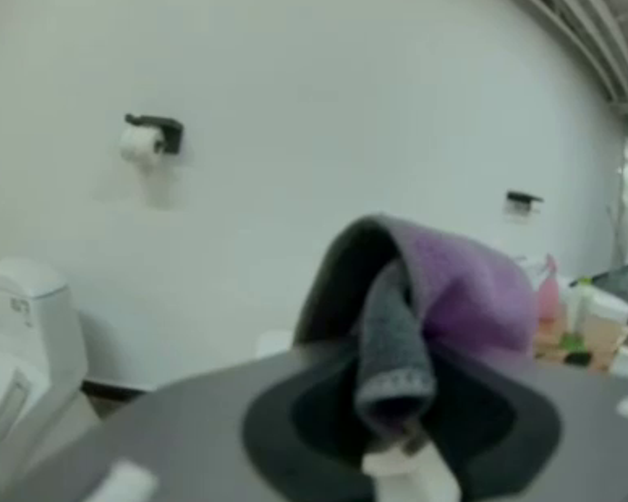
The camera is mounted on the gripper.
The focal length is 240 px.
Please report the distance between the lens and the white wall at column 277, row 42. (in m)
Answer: The white wall at column 277, row 42 sits about 0.725 meters away.
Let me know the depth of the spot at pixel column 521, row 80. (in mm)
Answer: About 893 millimeters.
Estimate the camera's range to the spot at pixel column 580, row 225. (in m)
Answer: The depth is 1.315 meters.
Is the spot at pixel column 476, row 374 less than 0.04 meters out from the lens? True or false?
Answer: False
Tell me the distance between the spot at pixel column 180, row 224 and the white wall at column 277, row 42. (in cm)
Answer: Around 72.0 centimeters, point to point.
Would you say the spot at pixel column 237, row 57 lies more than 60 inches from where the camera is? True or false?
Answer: False
